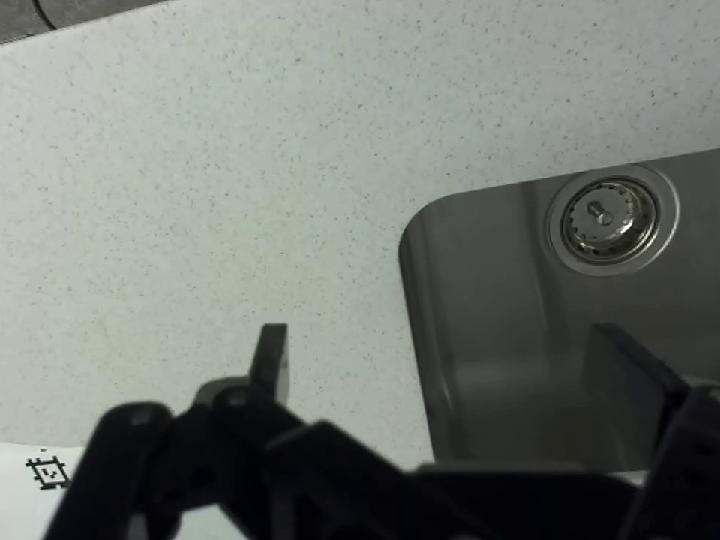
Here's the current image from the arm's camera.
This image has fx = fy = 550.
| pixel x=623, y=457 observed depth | 496 mm |
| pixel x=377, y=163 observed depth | 363 mm |
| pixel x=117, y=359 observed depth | 447 mm |
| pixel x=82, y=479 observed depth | 89 mm |
